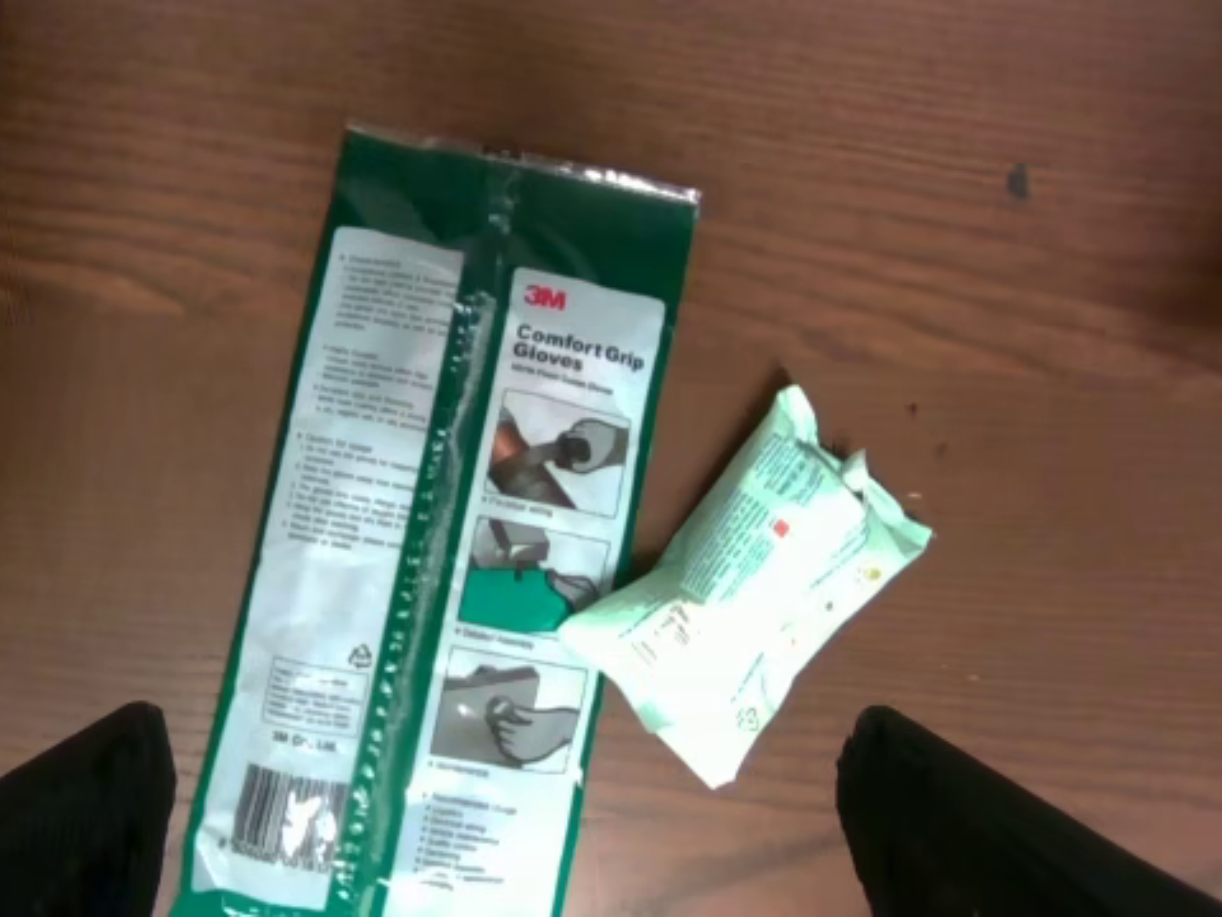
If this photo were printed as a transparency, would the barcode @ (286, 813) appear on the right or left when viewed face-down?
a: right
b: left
a: right

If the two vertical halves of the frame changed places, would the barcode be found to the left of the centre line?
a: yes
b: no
b: no

